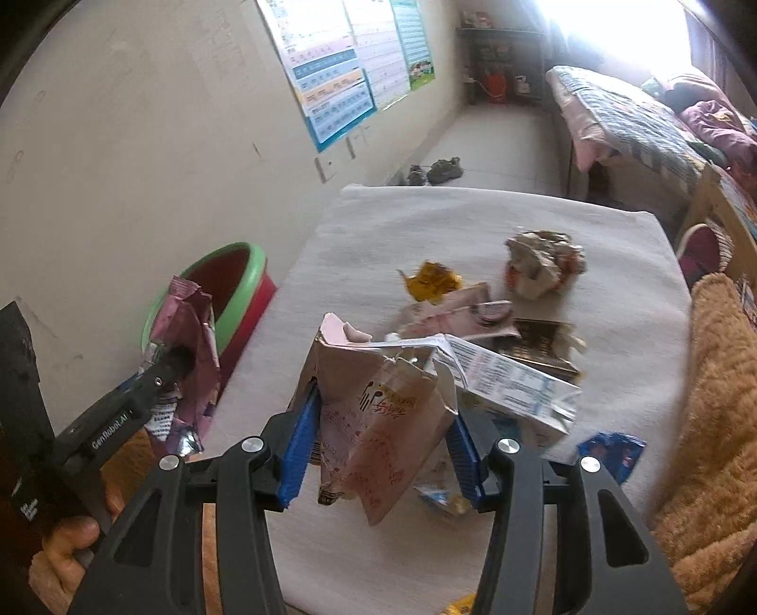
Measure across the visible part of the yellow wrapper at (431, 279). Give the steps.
Real span ≈ 4.8 cm
Endpoints: (407, 291), (453, 270)
Apparent span = √((453 − 407)² + (291 − 270)²) = 51 px
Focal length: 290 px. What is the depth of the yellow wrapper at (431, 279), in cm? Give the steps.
Depth = focal length × real span ÷ apparent span = 290 × 4.8 ÷ 51 = 27.3 cm
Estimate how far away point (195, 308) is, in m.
0.17
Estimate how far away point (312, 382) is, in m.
0.11
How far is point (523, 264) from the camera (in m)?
0.24
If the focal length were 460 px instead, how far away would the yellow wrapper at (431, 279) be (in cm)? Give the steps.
Depth = focal length × real span ÷ apparent span = 460 × 4.8 ÷ 51 = 43.3 cm
